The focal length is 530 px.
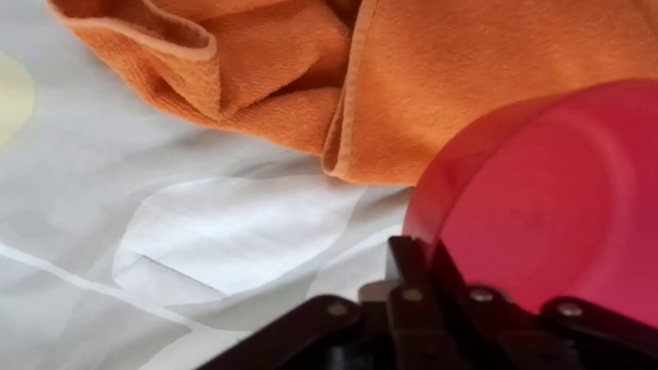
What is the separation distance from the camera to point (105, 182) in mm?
295

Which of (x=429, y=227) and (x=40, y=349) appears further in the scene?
(x=40, y=349)

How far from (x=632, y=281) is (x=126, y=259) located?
25.5 cm

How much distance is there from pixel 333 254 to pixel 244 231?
6.6 centimetres

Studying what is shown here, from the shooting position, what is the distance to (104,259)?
30.3 centimetres

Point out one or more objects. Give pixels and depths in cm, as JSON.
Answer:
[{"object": "bowl", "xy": [609, 207], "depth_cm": 20.2}, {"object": "towel", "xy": [500, 48], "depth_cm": 28.7}]

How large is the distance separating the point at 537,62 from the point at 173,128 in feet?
0.660

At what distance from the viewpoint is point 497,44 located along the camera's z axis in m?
0.286

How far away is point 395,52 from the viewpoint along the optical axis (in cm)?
29.9

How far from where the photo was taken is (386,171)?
13.16 inches

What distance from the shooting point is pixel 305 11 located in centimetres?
29.6

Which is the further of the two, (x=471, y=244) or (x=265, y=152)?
(x=265, y=152)

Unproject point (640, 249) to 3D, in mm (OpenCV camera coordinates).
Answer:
(116, 24, 199)

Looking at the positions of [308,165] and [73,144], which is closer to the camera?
[73,144]

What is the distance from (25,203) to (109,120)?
63mm

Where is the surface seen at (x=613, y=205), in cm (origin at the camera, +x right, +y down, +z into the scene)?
(10.6, 0.8, 20.2)

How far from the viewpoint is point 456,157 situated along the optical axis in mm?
170

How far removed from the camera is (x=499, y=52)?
0.288 meters
